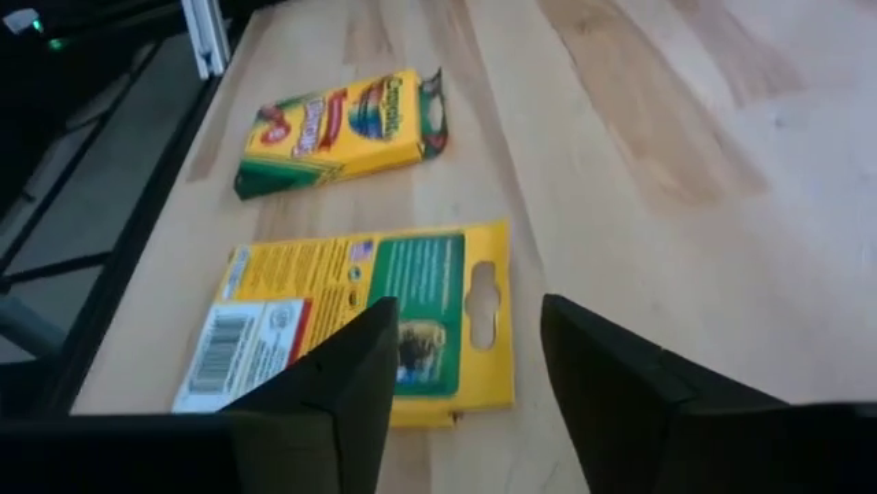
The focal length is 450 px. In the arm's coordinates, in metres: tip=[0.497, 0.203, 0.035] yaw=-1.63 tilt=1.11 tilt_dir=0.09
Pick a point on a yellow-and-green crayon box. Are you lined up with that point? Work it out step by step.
Yellow-and-green crayon box: at (346, 132)
Spot straight below the gripper: (500, 368)
Offset right in the picture ≈ -0.065 m
Offset up in the picture ≈ 0.132 m
Picture right, in the arm's axes = (cos(yaw), sin(yaw)) = (cos(-1.63), sin(-1.63)) = (-0.059, -0.998)
Picture up, in the arm's axes = (-sin(yaw), cos(yaw)) = (0.998, -0.059)
Move = offset right × picture right + offset up × picture up = -0.065 × (-0.059, -0.998) + 0.132 × (0.998, -0.059) = (0.136, 0.057) m
New position = tip + move = (0.497, 0.203) + (0.136, 0.057) = (0.633, 0.260) m
Distance to move = √(0.136² + 0.057²) = 0.147 m
Lined up (within 0.02 m)? 0.147 ≥ 0.02, so no
